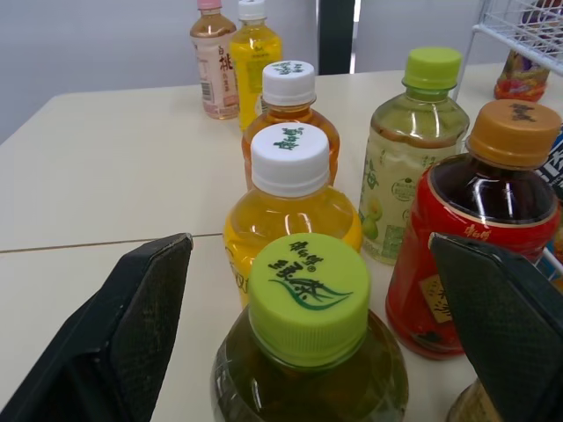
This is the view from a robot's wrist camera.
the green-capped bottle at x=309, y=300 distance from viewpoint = 2.9 inches.
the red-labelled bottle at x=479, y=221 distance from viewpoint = 5.8 inches.
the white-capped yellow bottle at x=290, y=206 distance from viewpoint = 5.3 inches.
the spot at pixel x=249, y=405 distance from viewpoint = 3.6 inches.
